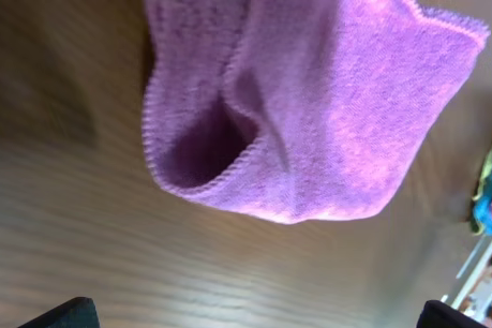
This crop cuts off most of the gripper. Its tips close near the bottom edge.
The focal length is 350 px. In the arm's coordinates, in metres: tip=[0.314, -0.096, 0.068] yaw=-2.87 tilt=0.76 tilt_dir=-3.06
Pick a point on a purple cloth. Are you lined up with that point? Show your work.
Purple cloth: at (301, 89)
Where the gripper would land if lowered straight down: (120, 194)
Gap right in the picture ≈ 0.068 m
Gap up in the picture ≈ 0.038 m
Picture right, in the arm's axes = (cos(yaw), sin(yaw)) = (cos(-2.87), sin(-2.87)) = (-0.963, -0.268)
Picture up, in the arm's axes = (-sin(yaw), cos(yaw)) = (0.268, -0.963)
Move = gap right · picture right + gap up · picture up = 0.068 · (-0.963, -0.268) + 0.038 · (0.268, -0.963) = (-0.055, -0.055) m
New position = tip + move = (0.314, -0.096) + (-0.055, -0.055) = (0.259, -0.151) m
Distance to move = √((-0.055)² + (-0.055)²) = 0.078 m
Lined up (within 0.02 m)? 0.078 ≥ 0.02, so no
